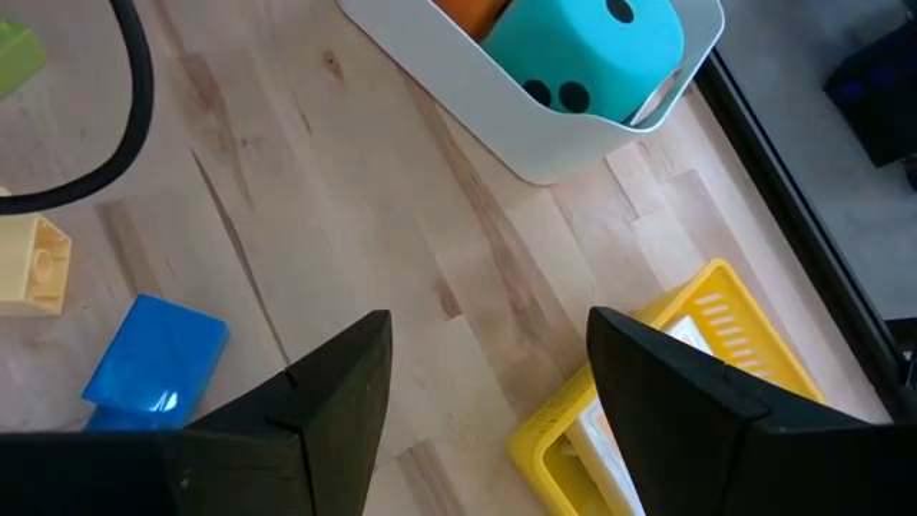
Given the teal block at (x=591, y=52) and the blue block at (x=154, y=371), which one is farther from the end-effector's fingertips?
the teal block
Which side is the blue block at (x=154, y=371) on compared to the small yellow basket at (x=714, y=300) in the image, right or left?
left
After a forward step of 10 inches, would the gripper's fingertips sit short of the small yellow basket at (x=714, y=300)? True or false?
false
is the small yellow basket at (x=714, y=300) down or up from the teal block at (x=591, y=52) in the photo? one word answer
down
